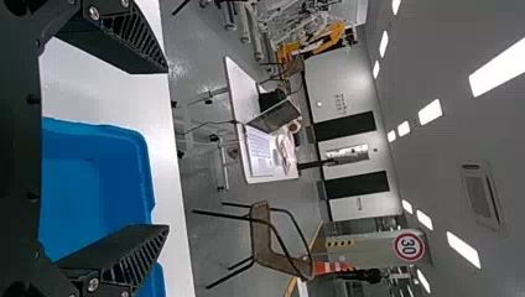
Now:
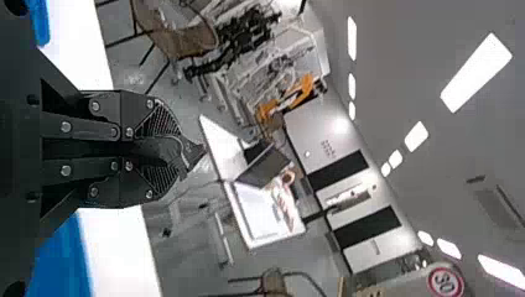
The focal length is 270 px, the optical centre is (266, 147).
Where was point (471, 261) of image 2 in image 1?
[439, 234]
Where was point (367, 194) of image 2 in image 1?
[366, 155]
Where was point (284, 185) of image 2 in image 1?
[289, 132]
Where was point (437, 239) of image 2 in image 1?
[417, 210]
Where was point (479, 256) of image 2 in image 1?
[447, 232]
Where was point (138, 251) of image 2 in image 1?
[172, 171]
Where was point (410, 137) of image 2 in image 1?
[424, 112]
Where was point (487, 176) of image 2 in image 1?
[481, 166]
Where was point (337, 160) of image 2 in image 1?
[347, 116]
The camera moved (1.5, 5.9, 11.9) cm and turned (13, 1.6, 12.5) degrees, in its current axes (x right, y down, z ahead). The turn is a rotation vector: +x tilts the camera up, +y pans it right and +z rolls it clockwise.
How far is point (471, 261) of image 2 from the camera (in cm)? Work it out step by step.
Same point in image 1: (439, 234)
Lens distortion: small
With the camera's turn undone = (439, 234) rotated by (-13, -1.6, -12.5) degrees = (466, 261)
Shift in x = 466 - 471 = -5 px, too small to triangulate
Depth ≈ 540.2 cm
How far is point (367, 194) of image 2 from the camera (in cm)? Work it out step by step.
Same point in image 1: (366, 155)
Lens distortion: small
With the camera's turn undone = (366, 155) rotated by (-13, -1.6, -12.5) degrees = (366, 195)
Shift in x = 366 - 367 = -1 px, too small to triangulate
Depth ≈ 938.7 cm
